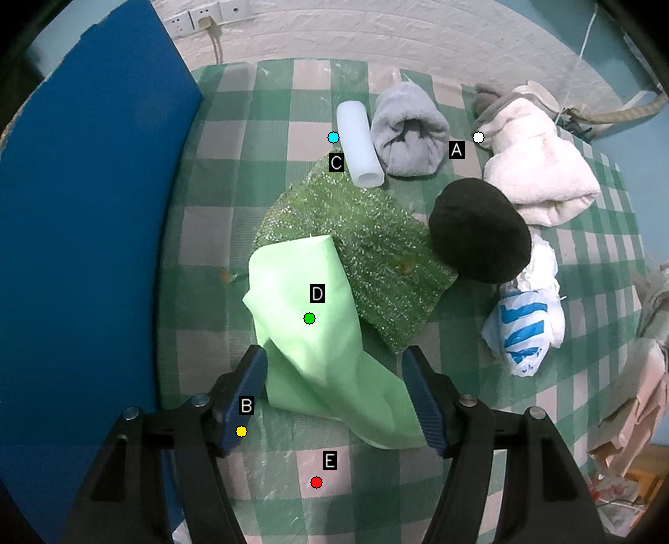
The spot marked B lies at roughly 7.4cm from the camera.
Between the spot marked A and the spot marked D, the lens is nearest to the spot marked D.
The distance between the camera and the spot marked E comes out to 11.5cm.
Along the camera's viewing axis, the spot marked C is 15.3cm out.
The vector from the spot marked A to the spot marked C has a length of 11.4cm.
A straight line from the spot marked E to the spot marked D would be 10.0cm long.
